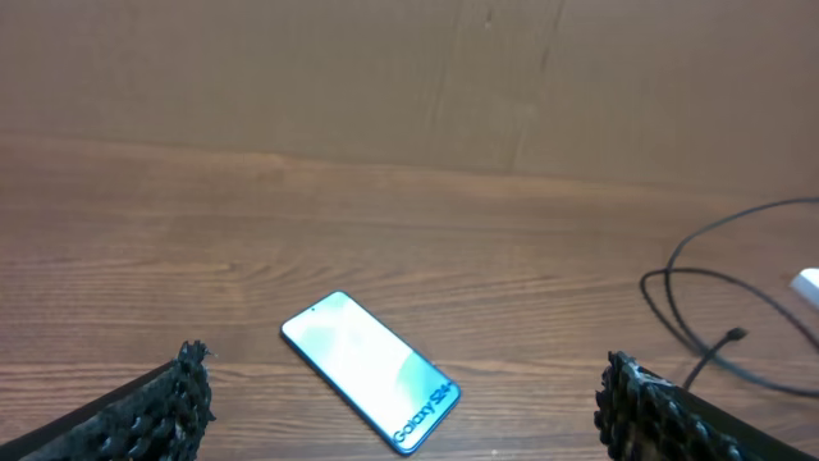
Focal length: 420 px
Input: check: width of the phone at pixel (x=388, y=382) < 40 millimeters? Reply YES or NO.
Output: NO.
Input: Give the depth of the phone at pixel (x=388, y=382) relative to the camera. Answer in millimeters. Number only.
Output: 346
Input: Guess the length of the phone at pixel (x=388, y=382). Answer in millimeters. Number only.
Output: 156
